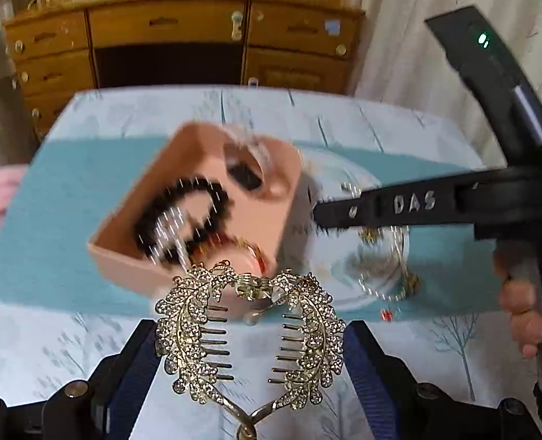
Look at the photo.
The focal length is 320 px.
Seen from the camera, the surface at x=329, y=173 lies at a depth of 0.36 m.
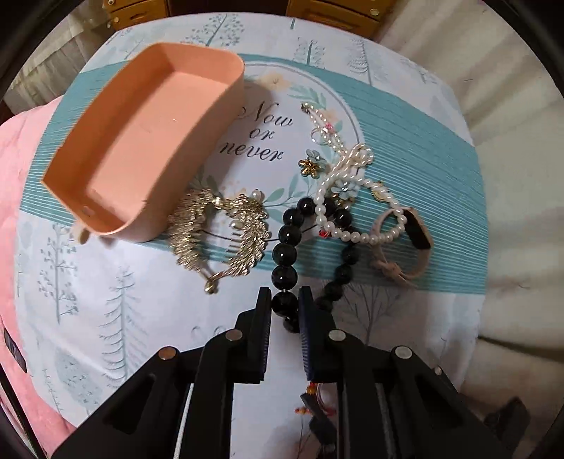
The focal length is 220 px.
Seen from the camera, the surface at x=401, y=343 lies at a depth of 0.17 m.
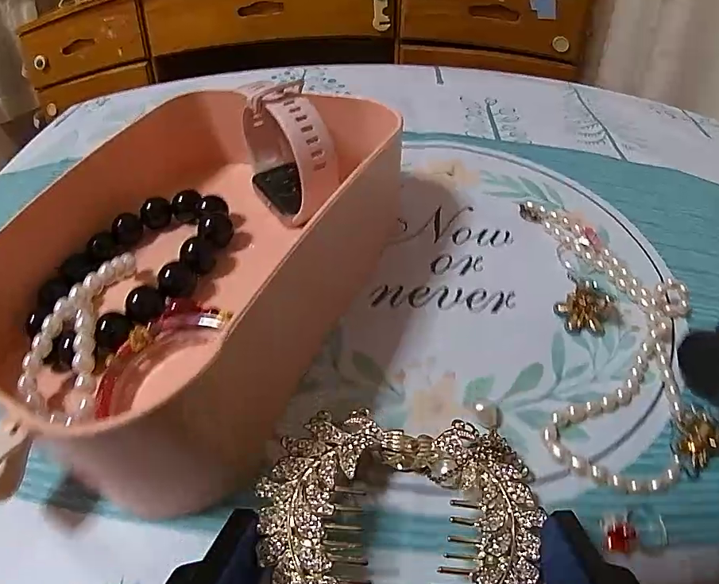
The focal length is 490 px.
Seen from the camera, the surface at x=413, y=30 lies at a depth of 0.80 m.
